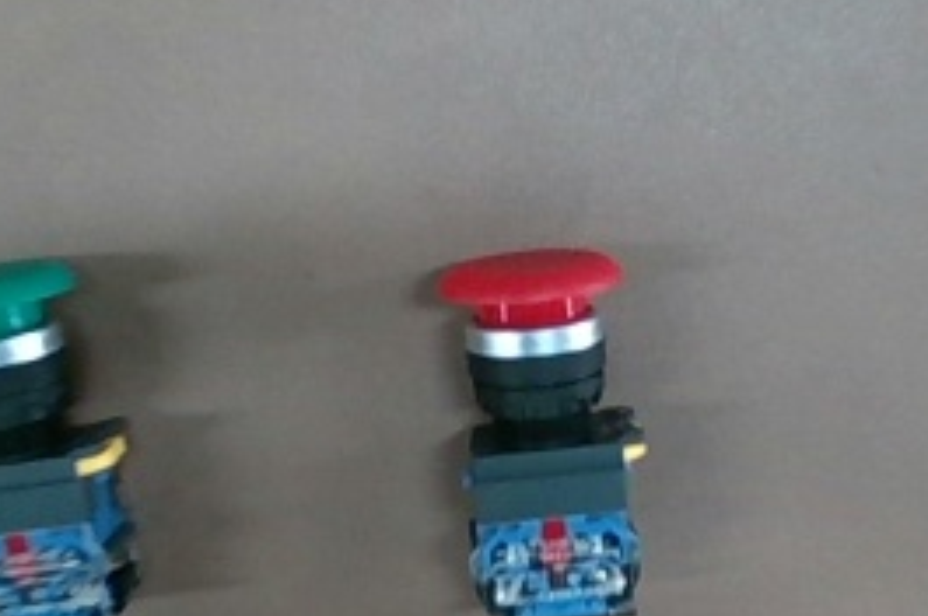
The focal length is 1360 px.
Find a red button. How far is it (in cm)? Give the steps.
Position in the image: (551, 285)
Edge pixels: (439, 288), (611, 288)
Apparent span = 611 − 439 = 172 px
Physical span ≈ 3.6 cm
Distance from the camera = focal length × physical span ÷ apparent span = 1360 × 3.6 ÷ 172 = 28.5 cm
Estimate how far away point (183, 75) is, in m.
0.29
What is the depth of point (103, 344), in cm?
30.8
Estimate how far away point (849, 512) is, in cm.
32.7
